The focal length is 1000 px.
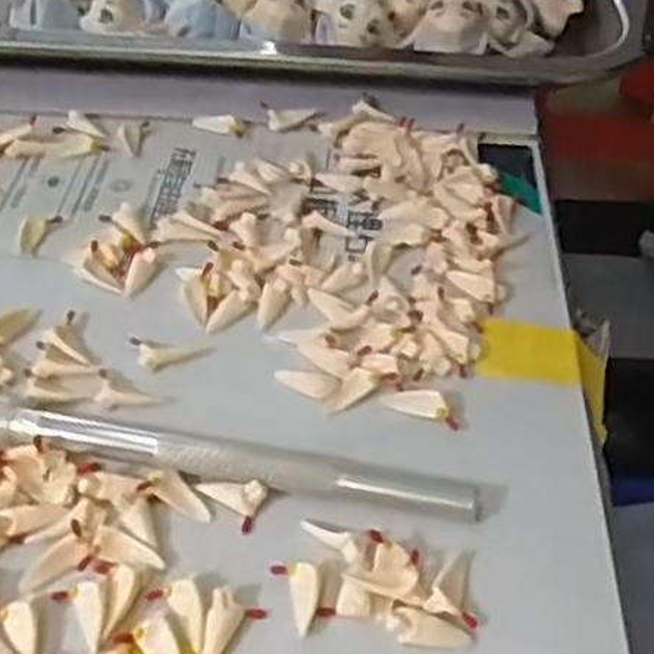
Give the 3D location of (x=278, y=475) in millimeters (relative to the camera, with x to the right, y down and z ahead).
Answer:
(-10, 32, 217)

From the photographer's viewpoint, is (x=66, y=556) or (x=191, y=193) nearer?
(x=66, y=556)

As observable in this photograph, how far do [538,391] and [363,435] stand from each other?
4.5 centimetres

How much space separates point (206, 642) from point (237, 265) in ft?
0.35

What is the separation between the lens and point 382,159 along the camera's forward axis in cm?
30.7

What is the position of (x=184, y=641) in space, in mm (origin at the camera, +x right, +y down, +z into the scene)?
(-27, 59, 192)

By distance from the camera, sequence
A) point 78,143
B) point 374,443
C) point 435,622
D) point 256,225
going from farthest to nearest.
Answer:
1. point 78,143
2. point 256,225
3. point 374,443
4. point 435,622

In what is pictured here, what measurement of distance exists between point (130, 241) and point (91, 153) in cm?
5.0

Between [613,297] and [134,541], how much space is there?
3.555 ft

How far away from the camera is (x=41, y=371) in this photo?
0.24m

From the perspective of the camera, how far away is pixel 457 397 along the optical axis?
0.787 ft

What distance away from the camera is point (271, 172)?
0.30 meters

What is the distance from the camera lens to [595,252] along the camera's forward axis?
1292 mm

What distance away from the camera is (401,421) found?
235 millimetres

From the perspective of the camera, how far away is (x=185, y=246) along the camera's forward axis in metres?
0.28

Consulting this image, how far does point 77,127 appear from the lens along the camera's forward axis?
321 millimetres

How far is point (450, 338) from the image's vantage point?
9.88 inches

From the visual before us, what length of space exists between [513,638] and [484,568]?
0.054 ft

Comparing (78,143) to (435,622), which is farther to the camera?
(78,143)

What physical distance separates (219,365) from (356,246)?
0.06 metres

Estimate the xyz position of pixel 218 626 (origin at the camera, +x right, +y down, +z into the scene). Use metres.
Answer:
(-0.021, 0.057, 0.194)

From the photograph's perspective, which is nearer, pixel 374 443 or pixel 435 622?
pixel 435 622

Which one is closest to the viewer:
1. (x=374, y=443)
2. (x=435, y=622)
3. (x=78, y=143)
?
(x=435, y=622)
